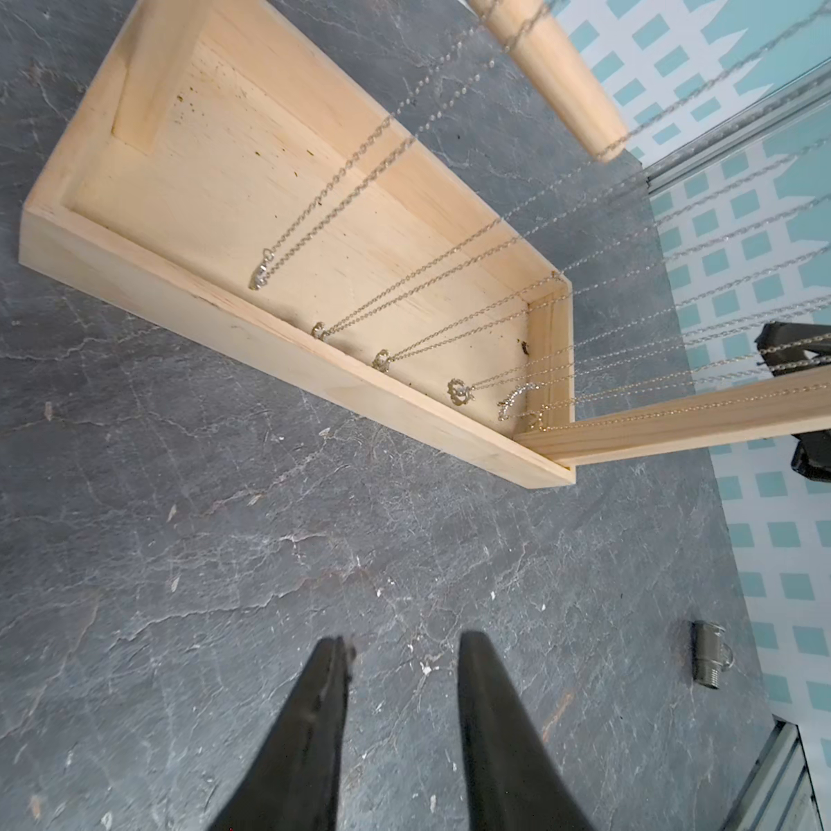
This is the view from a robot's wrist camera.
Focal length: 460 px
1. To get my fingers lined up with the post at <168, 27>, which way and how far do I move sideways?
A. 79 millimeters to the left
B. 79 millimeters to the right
A
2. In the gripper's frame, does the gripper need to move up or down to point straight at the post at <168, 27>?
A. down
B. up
B
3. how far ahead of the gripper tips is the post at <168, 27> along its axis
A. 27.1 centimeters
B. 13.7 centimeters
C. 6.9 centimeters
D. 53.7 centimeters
B
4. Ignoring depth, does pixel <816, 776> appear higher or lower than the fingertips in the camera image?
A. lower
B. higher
A
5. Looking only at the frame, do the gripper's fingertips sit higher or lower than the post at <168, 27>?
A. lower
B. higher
A
